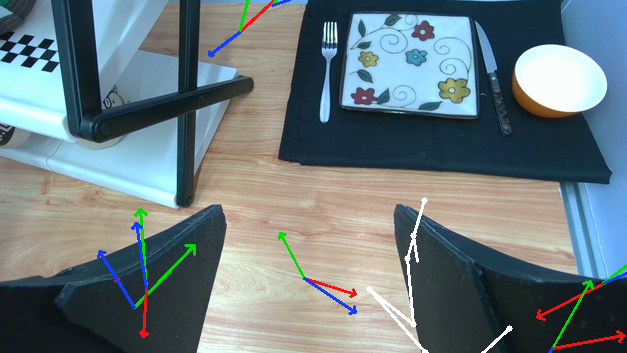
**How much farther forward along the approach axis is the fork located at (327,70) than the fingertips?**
39.7 cm

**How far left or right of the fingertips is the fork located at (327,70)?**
3.0 cm right

